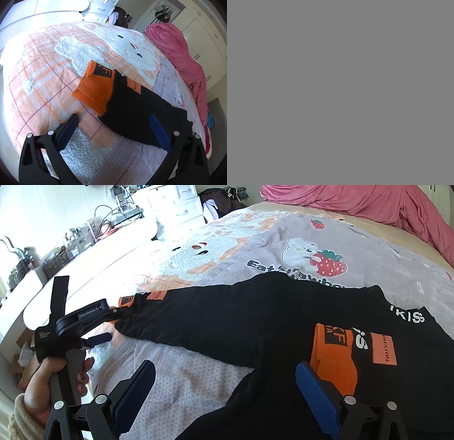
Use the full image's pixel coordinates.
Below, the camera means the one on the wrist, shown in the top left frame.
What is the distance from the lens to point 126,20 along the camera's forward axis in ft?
4.612

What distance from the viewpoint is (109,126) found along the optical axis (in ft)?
0.373

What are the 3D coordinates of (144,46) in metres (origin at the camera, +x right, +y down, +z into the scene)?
(0.193, -0.274, 0.467)

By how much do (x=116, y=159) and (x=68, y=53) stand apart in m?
0.197

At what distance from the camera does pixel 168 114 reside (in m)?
0.190

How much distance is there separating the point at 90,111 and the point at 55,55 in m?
0.121

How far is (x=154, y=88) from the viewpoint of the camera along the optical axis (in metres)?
0.232

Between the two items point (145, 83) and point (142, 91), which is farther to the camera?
point (145, 83)

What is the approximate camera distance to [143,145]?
118 millimetres

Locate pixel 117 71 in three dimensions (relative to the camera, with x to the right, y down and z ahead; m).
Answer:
(0.007, -0.036, 0.165)

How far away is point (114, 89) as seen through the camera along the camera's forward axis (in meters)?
0.142

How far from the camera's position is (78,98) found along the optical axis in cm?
10.2

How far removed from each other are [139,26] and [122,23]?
5.975 feet

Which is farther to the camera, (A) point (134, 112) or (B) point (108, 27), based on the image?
(B) point (108, 27)

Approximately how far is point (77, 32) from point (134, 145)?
0.993 feet

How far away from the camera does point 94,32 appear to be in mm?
249

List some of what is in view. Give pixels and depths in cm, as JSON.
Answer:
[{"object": "blanket", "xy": [49, 64], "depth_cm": 11.2}]
